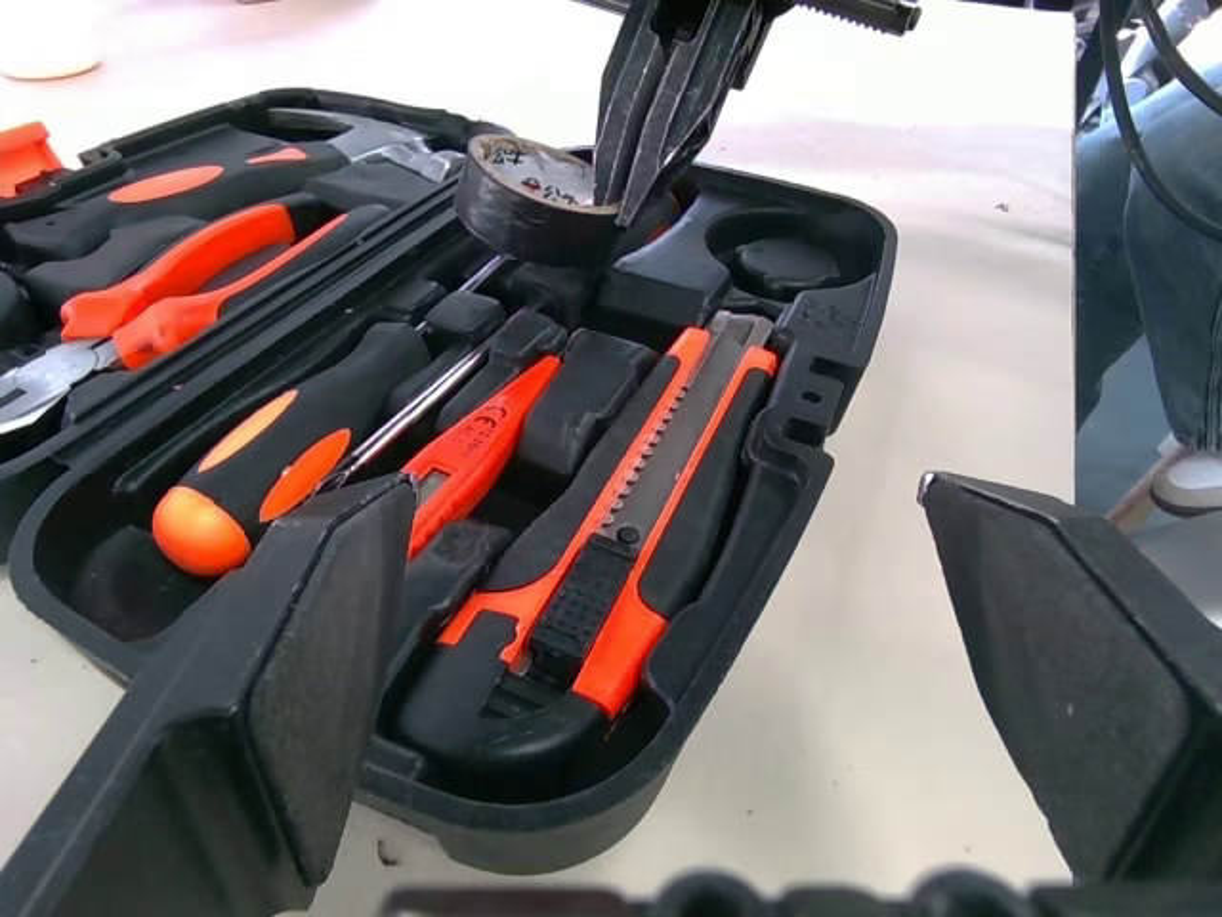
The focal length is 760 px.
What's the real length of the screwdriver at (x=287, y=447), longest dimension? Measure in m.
0.084
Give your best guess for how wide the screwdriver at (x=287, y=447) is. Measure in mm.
23
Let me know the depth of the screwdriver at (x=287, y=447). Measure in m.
0.174
